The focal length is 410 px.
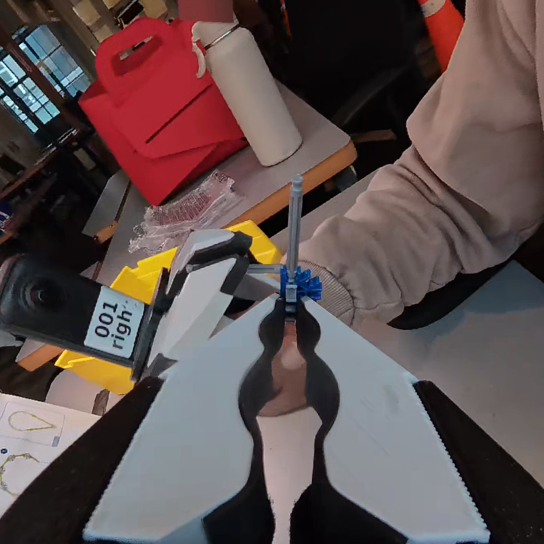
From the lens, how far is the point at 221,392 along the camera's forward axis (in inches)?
3.53

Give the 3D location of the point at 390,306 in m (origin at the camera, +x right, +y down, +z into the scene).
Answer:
(0.118, 0.038, 0.403)

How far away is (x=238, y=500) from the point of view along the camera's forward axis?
6.4cm

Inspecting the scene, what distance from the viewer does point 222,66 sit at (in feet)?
2.465

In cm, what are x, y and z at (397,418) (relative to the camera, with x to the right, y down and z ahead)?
(2.6, 3.1, 8.0)

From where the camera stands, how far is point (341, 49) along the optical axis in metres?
1.304

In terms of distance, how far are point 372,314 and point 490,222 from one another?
135 millimetres

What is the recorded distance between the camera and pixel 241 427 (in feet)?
0.260

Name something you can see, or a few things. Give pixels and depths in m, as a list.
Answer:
- blue toothed connector (300, 283): 0.149 m

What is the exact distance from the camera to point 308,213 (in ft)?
2.456

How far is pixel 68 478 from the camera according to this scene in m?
0.069

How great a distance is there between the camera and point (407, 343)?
41.6 cm
